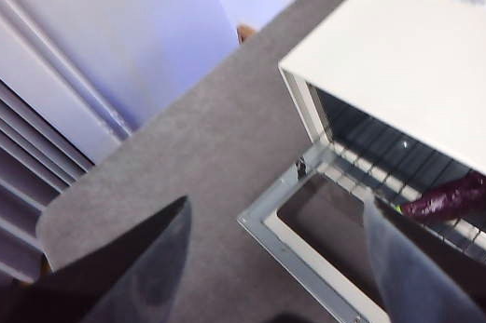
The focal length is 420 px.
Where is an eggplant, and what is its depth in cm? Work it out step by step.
Pixel: (455, 198)
Endpoints: (452, 181), (462, 215)
Size in pixels = sqrt((462 - 452)**2 + (215 - 181)**2) = 35 px
Physical size ~ 3.6 cm
Distance from the camera = focal length * physical size / size in pixels = 420 * 3.6 / 35 = 43.2 cm
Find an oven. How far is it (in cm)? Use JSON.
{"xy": [435, 79], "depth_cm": 41.1}
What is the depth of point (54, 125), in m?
1.320
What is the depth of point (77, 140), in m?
1.389
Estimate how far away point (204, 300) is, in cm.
55.8
